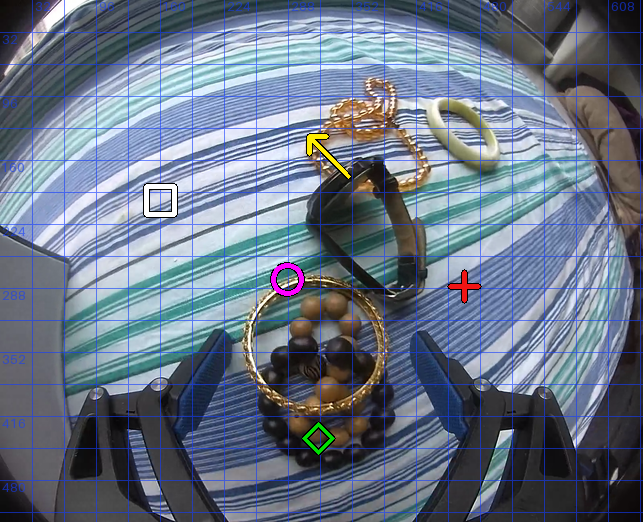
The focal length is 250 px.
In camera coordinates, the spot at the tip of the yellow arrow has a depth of 15 cm.
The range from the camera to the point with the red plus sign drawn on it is 14 cm.
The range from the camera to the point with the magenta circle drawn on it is 13 cm.
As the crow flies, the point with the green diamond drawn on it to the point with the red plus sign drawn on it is 12 cm.
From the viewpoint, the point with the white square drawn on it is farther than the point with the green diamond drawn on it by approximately 3 cm.
